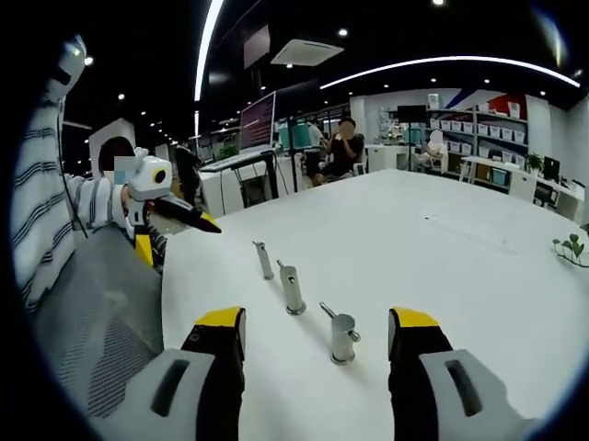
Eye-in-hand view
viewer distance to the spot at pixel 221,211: 201 centimetres
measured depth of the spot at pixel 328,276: 29 centimetres
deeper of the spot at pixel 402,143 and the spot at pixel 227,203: The spot at pixel 402,143
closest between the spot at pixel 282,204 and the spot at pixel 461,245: The spot at pixel 461,245
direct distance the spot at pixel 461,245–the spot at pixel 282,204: 53 centimetres
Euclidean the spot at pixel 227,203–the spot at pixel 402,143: 384 centimetres
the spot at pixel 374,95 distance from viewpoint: 496 centimetres
